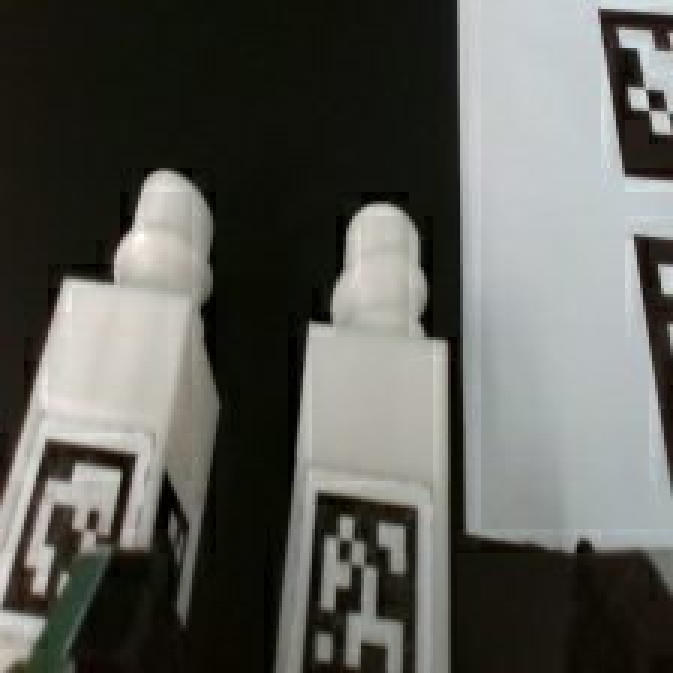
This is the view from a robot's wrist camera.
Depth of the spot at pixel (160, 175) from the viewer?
128 millimetres.
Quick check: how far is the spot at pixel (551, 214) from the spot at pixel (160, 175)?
116 millimetres.
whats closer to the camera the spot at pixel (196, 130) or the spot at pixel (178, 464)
The spot at pixel (178, 464).
